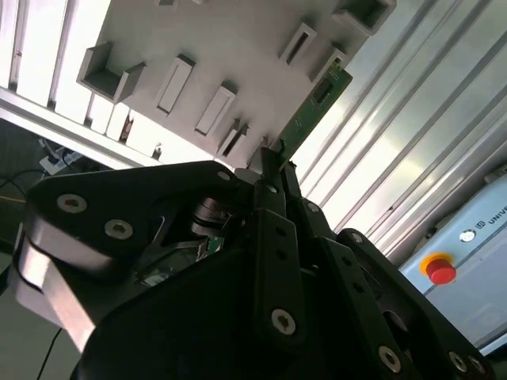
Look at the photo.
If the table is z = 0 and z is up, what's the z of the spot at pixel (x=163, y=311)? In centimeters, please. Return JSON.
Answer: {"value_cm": 27.5}
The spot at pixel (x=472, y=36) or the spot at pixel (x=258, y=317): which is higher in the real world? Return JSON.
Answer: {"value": "spot at pixel (x=258, y=317)"}
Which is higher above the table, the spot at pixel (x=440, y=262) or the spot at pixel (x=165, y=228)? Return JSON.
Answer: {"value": "spot at pixel (x=165, y=228)"}
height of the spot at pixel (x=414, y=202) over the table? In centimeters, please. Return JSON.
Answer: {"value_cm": 0.0}
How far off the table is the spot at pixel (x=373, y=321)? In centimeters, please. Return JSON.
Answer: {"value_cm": 26.8}
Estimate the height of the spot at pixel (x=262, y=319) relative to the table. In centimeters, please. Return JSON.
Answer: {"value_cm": 27.6}
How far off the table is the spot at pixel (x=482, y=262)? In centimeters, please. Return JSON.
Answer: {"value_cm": 3.9}
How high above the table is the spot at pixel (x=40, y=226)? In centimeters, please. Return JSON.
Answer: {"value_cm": 26.3}
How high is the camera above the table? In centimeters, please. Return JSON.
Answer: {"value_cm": 31.5}
